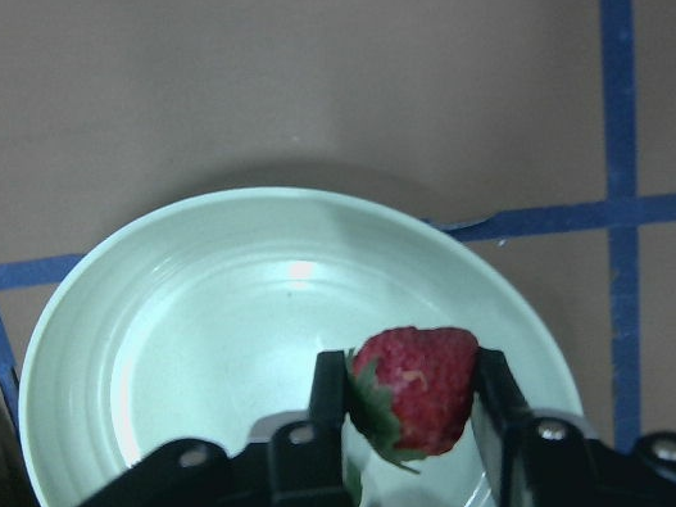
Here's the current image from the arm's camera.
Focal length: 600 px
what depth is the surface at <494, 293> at approximately 18 centimeters
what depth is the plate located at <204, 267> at approximately 21 centimeters
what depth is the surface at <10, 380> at approximately 25 centimeters
